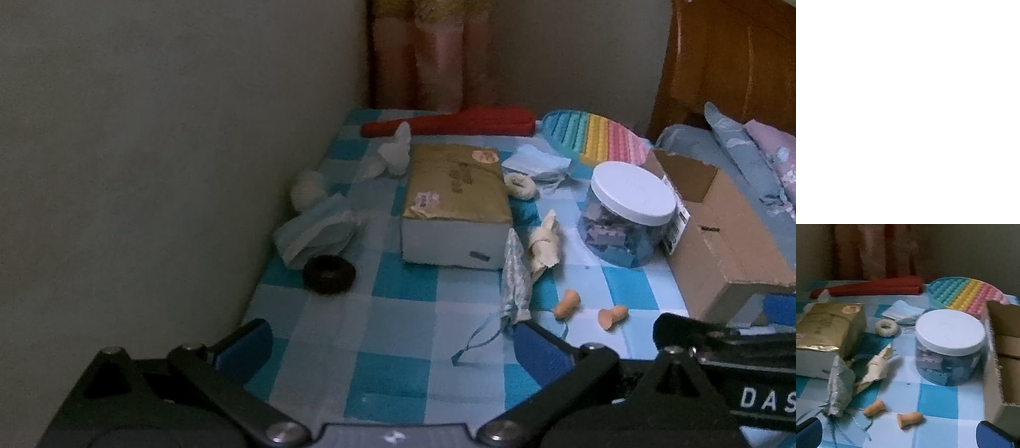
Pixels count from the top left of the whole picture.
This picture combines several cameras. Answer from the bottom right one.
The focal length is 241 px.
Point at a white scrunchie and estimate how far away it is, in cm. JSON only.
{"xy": [887, 329], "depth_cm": 41.6}
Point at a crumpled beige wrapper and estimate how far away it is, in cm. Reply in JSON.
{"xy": [876, 367], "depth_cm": 32.9}
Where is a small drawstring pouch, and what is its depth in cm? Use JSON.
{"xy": [841, 386], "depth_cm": 28.6}
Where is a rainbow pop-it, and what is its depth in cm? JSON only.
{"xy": [965, 296], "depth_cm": 51.8}
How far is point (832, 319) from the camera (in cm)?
35.1
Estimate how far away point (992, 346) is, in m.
0.292
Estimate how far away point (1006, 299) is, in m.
0.524
